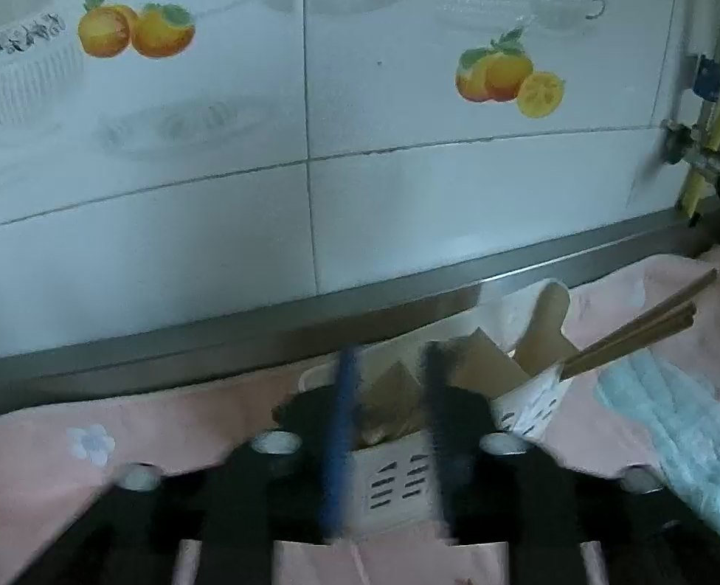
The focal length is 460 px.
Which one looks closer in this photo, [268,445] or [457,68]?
[268,445]

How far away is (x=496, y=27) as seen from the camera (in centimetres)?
25.1

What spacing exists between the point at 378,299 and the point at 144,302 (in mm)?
174

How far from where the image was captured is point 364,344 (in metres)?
0.354

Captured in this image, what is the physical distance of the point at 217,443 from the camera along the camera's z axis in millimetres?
332

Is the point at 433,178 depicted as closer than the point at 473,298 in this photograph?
Yes

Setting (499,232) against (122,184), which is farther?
(499,232)

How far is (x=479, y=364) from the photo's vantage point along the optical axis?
29.3cm

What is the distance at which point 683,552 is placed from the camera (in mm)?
49

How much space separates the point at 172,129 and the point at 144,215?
0.191 ft

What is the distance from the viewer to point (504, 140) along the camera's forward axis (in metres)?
0.312

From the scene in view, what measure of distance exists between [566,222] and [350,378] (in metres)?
0.355

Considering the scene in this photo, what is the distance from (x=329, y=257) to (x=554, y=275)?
21.3cm

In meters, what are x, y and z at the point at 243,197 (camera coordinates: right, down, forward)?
(-0.074, -0.058, 0.274)

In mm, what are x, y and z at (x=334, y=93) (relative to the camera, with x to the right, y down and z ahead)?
(-16, -117, 250)

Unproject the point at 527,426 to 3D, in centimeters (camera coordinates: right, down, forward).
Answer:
(12.0, 10.1, 30.6)

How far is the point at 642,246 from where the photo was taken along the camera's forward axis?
16.72 inches

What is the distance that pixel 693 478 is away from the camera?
308 millimetres

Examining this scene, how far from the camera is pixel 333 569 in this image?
28.6 centimetres

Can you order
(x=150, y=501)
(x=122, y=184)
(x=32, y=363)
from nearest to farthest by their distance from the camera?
(x=150, y=501)
(x=122, y=184)
(x=32, y=363)

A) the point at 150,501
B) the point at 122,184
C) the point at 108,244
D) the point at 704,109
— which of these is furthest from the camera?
the point at 704,109

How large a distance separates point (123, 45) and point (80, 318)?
0.627 feet

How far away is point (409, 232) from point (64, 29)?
27.0 cm
